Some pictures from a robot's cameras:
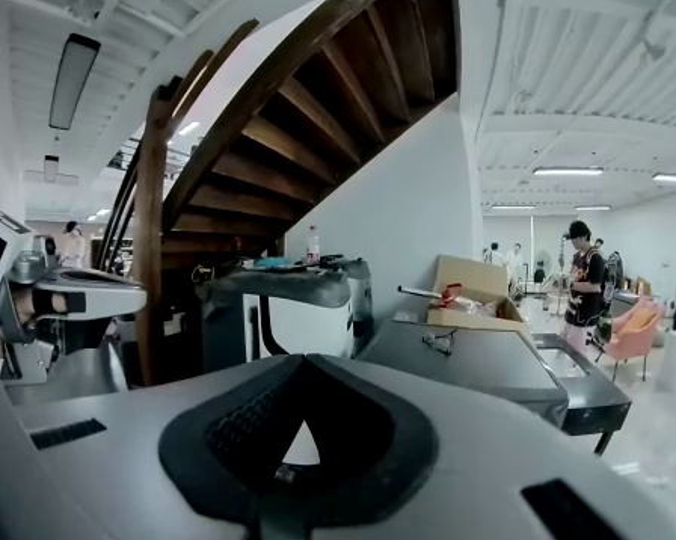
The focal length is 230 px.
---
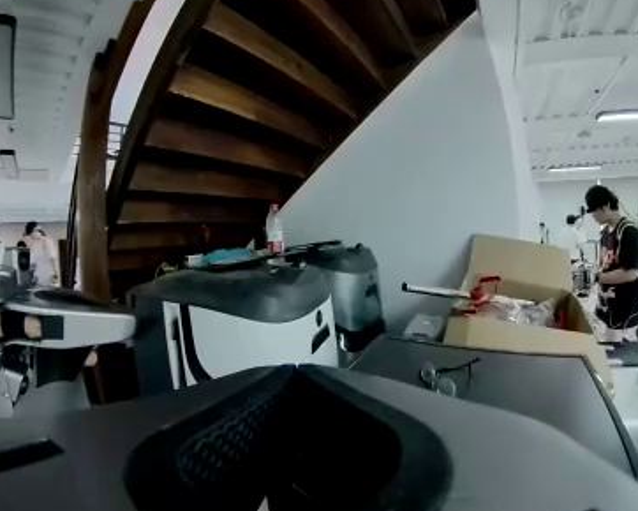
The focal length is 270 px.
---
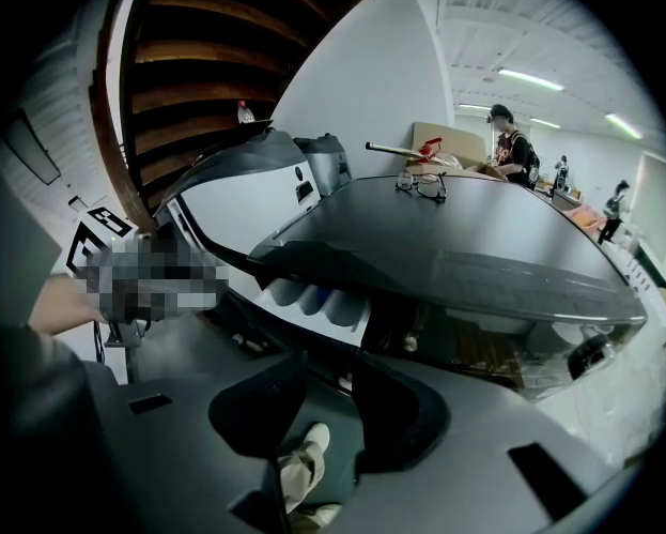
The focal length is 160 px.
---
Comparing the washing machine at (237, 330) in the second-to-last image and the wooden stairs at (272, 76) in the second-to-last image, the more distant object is the wooden stairs.
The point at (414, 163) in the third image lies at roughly 0.65 m from the camera.
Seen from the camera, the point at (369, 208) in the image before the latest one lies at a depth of 1.75 m.
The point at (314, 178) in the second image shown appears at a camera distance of 1.89 m.
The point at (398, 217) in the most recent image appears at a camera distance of 0.23 m.
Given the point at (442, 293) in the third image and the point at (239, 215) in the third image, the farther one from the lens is the point at (239, 215) in the third image.
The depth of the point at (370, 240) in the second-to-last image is 1.77 m.
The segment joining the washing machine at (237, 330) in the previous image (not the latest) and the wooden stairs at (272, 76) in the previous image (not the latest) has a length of 1.11 m.
